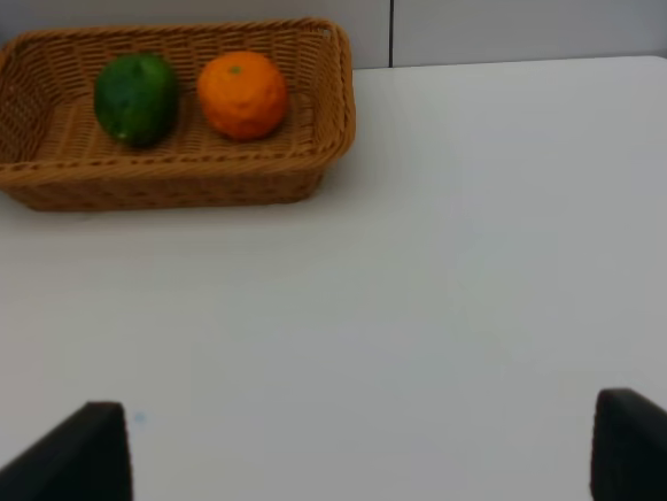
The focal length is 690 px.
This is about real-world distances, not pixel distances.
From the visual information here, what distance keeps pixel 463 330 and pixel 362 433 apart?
10.1 cm

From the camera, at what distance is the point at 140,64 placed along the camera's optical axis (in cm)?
55.9

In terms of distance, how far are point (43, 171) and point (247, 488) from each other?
262 millimetres

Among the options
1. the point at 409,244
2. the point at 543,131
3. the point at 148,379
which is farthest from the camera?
the point at 543,131

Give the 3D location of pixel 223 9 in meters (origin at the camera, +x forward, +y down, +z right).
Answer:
(0.639, -0.220, -0.101)

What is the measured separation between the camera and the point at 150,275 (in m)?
0.51

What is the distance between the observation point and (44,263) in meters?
0.52

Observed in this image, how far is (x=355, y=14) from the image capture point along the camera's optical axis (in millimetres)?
644

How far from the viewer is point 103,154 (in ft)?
1.94

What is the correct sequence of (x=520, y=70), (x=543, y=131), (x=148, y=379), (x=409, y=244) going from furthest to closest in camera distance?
(x=520, y=70) → (x=543, y=131) → (x=409, y=244) → (x=148, y=379)

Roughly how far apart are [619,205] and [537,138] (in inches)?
3.88

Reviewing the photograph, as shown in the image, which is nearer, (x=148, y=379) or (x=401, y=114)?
(x=148, y=379)

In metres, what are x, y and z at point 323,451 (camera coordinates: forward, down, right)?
(0.405, 0.117, -0.006)

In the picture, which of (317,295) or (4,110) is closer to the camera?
(317,295)

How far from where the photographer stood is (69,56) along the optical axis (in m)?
0.63

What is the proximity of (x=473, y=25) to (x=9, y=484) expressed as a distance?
2.092ft

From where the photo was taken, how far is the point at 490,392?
42.6 cm

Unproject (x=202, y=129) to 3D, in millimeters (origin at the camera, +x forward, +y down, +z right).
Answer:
(607, -106, -114)

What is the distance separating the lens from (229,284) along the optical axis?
19.67 inches

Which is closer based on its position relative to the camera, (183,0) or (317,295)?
(317,295)

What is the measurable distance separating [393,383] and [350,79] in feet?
0.82

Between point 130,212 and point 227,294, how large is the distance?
126 millimetres

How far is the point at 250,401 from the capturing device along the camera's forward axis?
431mm
